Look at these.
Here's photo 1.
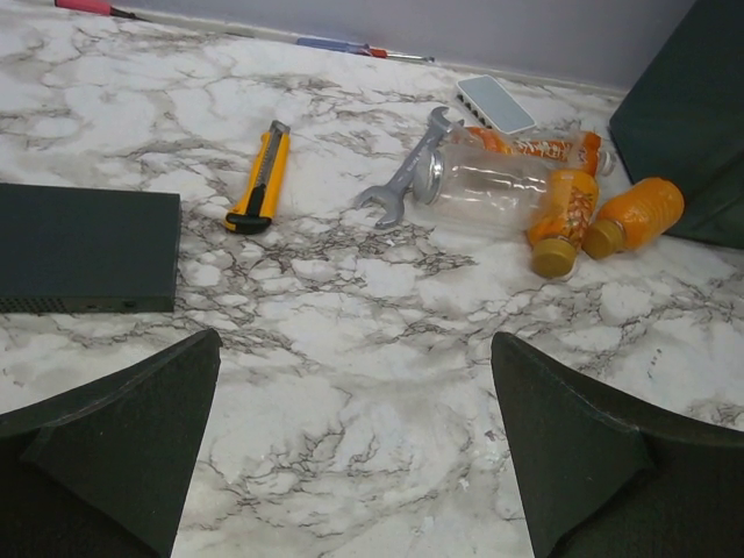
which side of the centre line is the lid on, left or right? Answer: right
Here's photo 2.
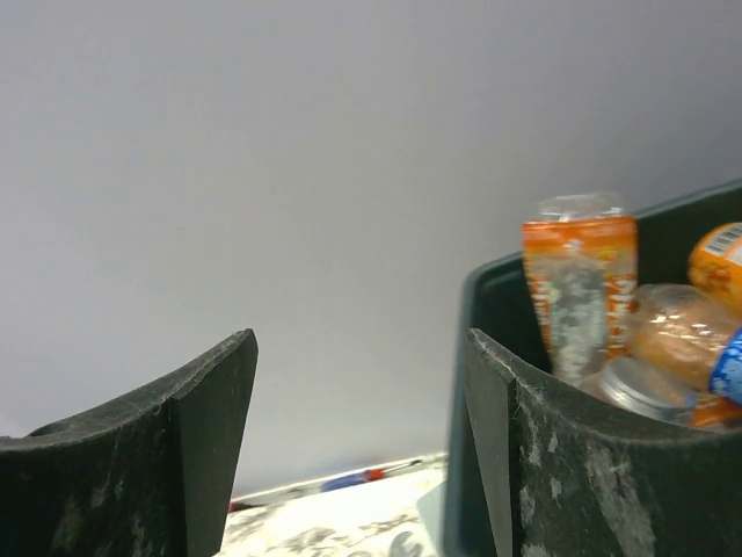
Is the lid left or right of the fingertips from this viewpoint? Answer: right
